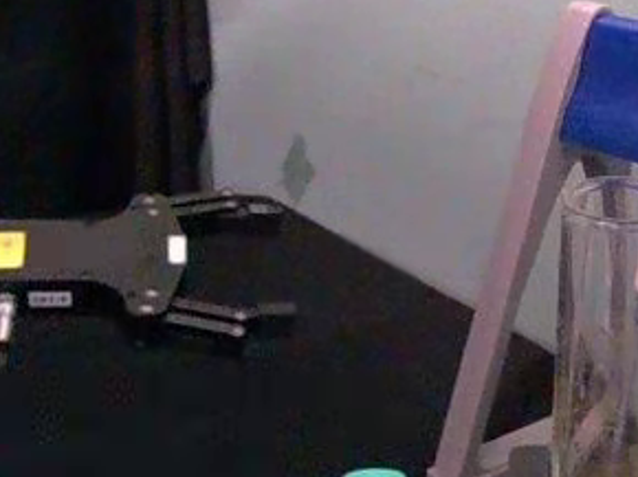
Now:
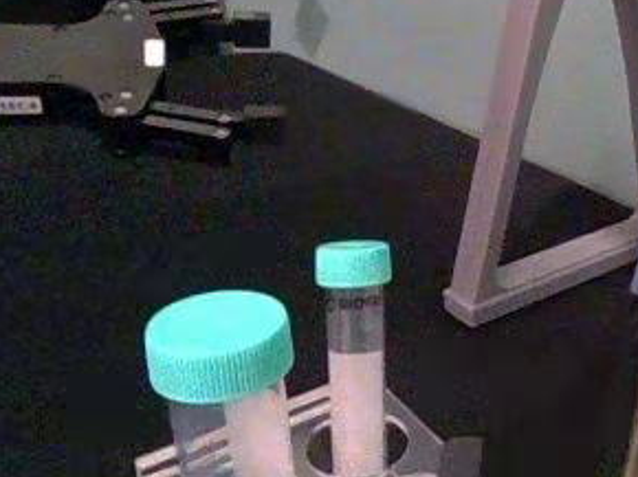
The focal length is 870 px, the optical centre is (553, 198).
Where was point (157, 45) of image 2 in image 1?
[179, 241]
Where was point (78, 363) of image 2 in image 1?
out of view
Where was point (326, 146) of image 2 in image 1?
[311, 303]
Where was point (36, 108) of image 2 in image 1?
[65, 302]
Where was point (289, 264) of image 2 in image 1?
[278, 435]
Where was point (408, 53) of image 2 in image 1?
[391, 212]
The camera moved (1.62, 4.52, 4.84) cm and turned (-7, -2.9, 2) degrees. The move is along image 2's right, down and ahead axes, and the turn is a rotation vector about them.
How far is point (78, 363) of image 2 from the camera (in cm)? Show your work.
In image 1: out of view, so can't triangulate
Depth: about 40.4 cm
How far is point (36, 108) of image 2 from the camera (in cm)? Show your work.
In image 1: (65, 302)
Lens distortion: small
Without the rotation = (65, 302) rotated by (7, 2.9, -2) degrees = (127, 210)
Shift in y = 210 - 108 = 102 px
Pixels from centre = 210 - 198 = 12 px
Depth = (focal length * move down - pixels from centre * move ahead) / shift = (870 * 4.52 - 12 * 4.84) / 102 = (3932.4 - 58.08) / 102 = 3874.32 / 102 = 38.0 cm
